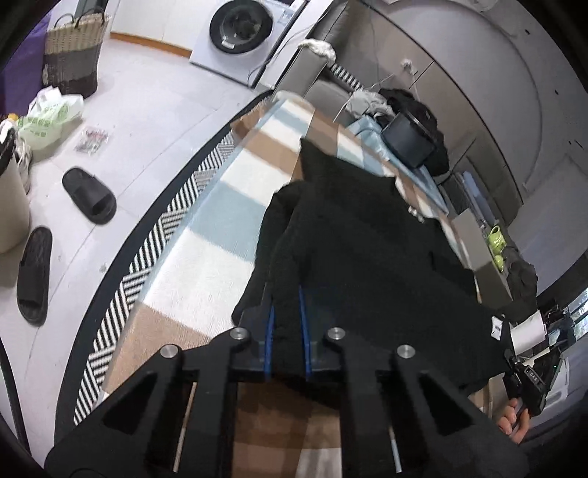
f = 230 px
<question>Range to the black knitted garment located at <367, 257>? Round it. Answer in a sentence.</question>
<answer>I'd say 20 cm.</answer>
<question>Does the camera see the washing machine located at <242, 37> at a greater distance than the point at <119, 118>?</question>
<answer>yes</answer>
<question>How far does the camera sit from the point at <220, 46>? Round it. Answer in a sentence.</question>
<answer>The depth is 122 cm.</answer>
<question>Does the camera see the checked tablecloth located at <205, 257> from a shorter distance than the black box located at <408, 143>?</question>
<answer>yes</answer>
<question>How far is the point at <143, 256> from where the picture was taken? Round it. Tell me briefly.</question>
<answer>55 cm from the camera.</answer>
